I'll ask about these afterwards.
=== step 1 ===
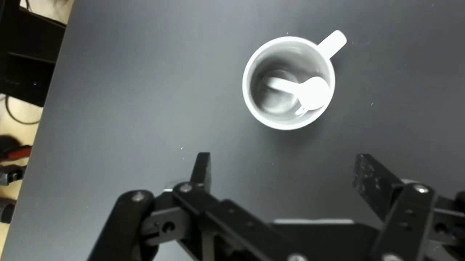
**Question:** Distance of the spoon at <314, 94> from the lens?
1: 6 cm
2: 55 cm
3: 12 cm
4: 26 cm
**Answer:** 4: 26 cm

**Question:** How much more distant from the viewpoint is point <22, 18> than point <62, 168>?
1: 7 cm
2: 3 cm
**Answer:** 1: 7 cm

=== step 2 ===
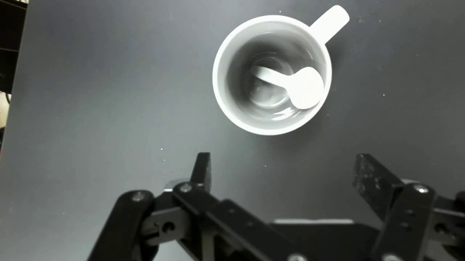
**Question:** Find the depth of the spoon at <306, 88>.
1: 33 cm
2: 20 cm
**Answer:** 2: 20 cm

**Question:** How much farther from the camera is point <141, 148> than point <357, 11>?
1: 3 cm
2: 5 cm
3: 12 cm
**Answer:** 2: 5 cm

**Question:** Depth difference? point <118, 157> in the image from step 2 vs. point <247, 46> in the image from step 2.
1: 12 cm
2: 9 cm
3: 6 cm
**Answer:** 1: 12 cm

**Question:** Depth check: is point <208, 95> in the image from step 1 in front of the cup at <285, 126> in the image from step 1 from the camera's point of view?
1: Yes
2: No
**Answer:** 2: No

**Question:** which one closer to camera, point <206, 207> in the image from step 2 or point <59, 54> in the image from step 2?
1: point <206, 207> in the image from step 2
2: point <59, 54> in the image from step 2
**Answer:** 1: point <206, 207> in the image from step 2

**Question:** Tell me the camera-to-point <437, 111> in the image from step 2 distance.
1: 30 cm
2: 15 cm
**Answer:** 1: 30 cm

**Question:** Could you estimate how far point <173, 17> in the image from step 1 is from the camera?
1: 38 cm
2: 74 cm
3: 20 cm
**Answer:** 1: 38 cm

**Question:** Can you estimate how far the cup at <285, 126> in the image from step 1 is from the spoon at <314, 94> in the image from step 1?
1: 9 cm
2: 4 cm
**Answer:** 2: 4 cm

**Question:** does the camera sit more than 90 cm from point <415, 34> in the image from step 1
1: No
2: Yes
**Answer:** 1: No

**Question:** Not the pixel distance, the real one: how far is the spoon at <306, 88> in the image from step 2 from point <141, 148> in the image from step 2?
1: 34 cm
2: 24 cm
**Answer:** 2: 24 cm

